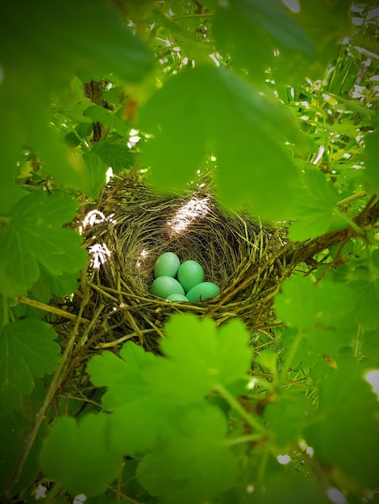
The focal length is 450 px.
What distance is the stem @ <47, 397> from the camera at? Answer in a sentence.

From the viewpoint of this photo, the stem @ <47, 397> is 262 mm away.

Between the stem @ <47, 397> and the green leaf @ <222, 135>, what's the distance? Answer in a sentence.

Measured point to point, the stem @ <47, 397> and the green leaf @ <222, 135> are 187 mm apart.

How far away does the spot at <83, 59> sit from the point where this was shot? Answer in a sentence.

The scene depth at the spot at <83, 59> is 151 mm.

